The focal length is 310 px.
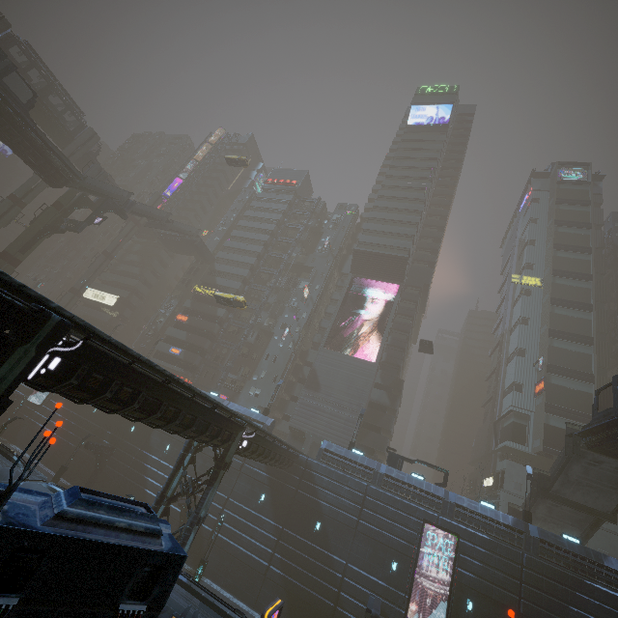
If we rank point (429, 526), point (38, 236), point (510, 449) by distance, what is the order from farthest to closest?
point (510, 449) > point (38, 236) > point (429, 526)

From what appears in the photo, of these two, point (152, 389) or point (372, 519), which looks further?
point (372, 519)

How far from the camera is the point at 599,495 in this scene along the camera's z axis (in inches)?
1007

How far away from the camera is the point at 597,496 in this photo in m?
25.7

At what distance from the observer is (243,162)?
50.5 metres

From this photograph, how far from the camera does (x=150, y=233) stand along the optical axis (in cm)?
6906

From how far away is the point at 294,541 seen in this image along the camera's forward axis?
87.5 feet

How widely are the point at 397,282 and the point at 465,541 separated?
116ft

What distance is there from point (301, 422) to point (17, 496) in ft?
134

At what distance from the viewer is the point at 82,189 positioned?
41.5m

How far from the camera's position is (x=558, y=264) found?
5338cm

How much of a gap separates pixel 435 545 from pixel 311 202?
2368 inches

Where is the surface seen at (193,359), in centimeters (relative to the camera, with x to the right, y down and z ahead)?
(-1878, 825, 5028)

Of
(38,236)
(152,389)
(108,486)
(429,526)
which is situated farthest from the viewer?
(38,236)

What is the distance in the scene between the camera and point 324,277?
5716 cm

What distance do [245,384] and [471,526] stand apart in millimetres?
33902

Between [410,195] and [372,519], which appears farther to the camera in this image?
[410,195]

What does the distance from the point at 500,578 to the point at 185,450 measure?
81.2 ft

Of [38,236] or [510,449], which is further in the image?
[510,449]

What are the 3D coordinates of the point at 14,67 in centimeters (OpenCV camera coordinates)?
(-2934, -2406, 3073)

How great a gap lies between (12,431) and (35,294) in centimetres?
4796

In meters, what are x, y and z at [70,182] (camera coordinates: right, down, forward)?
(-29.54, -15.57, 38.19)

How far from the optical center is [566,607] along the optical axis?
21.4m
